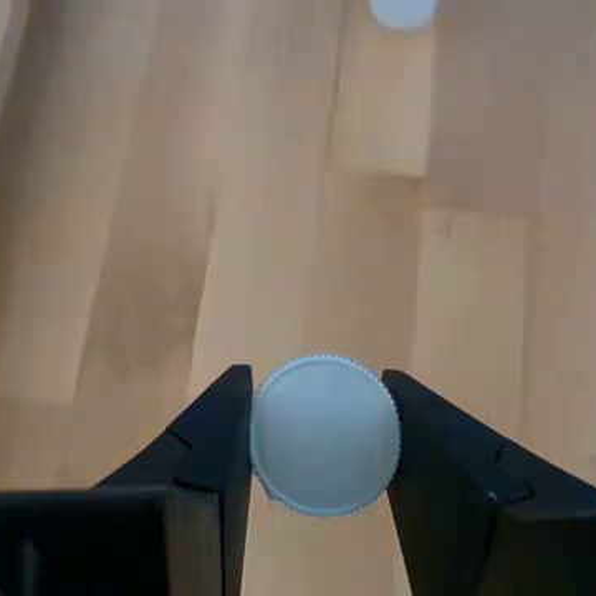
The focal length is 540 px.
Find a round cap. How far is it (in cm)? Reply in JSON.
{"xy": [325, 432], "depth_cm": 9.0}
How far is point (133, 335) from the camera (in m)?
0.234
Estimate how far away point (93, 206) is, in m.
0.249
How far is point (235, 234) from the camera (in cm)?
24.4
